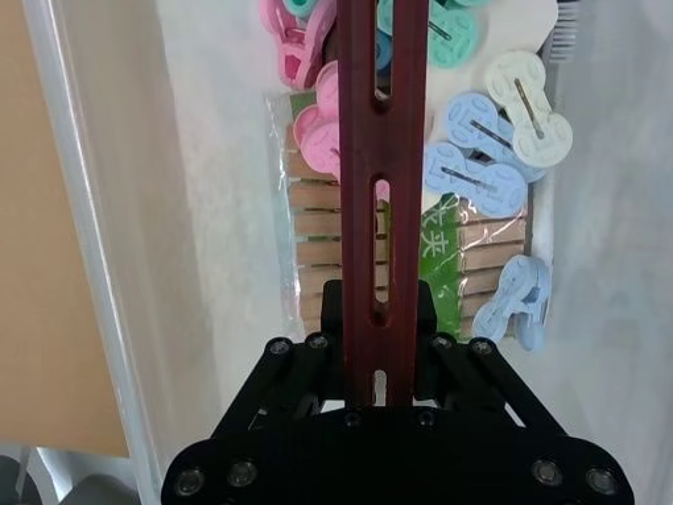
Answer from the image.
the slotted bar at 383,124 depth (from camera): 0.118 m
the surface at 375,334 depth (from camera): 0.142 m
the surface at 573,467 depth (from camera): 0.110 m
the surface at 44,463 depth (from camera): 0.618 m
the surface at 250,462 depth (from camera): 0.114 m
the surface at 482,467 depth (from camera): 0.111 m
